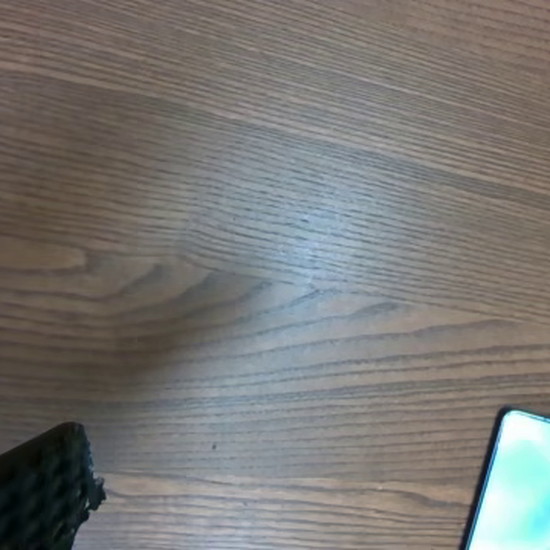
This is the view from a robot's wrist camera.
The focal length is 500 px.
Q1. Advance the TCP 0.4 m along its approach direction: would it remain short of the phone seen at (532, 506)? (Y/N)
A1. N

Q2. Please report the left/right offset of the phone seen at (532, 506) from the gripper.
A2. Right: 5.6 in

